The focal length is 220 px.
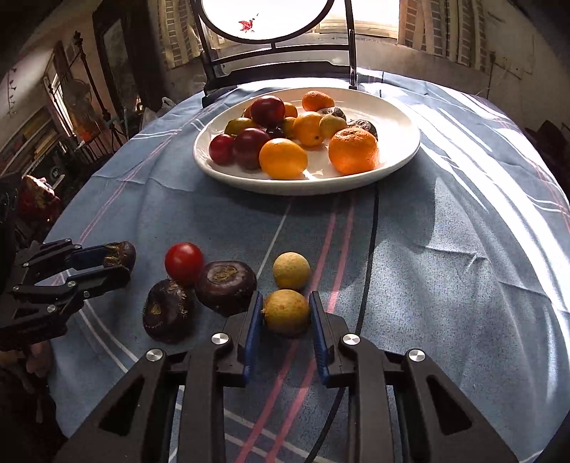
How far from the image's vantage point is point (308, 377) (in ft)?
0.339

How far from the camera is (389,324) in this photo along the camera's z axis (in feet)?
0.358

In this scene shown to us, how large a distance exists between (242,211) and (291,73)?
40.8 cm

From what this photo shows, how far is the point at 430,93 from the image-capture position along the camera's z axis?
0.363 m

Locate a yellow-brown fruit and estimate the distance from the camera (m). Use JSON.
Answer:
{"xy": [286, 312], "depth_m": 0.108}

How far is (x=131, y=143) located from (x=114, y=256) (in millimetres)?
388

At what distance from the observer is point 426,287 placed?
118mm

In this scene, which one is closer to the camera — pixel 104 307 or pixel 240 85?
pixel 104 307

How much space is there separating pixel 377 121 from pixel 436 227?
173 mm

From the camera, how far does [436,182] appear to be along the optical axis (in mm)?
159

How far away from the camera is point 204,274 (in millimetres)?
124

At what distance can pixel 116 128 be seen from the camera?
53.05 inches

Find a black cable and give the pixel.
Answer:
(371, 249)

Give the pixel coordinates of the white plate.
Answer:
[403,149]

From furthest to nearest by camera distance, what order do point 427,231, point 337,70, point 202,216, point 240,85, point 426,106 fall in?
point 240,85 → point 337,70 → point 426,106 → point 202,216 → point 427,231

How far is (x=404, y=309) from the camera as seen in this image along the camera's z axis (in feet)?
0.367

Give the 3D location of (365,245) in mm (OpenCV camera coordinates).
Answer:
(55, 2, 145)

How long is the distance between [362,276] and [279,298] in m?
0.057

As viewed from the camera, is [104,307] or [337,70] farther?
[337,70]

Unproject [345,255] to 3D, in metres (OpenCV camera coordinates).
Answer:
(0.040, 0.009, 0.147)
